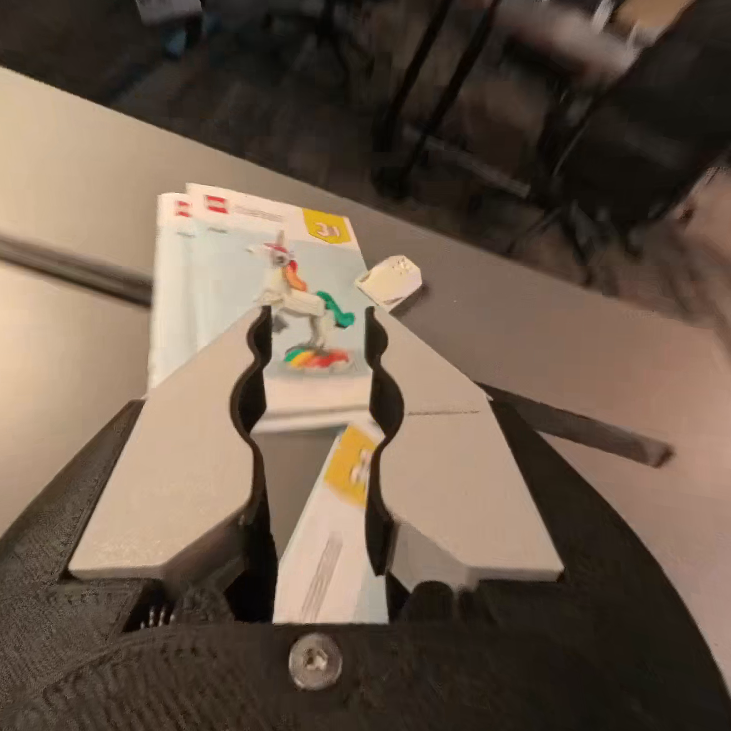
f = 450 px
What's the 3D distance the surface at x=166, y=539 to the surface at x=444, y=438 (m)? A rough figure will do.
around 0.05 metres

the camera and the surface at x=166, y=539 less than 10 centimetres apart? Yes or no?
yes

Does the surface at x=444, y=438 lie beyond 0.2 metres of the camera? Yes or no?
no

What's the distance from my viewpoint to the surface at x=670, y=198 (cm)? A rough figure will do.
around 176 centimetres

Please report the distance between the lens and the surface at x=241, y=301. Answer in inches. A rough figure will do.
around 10 inches

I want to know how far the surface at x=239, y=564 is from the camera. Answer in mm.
around 72 millimetres

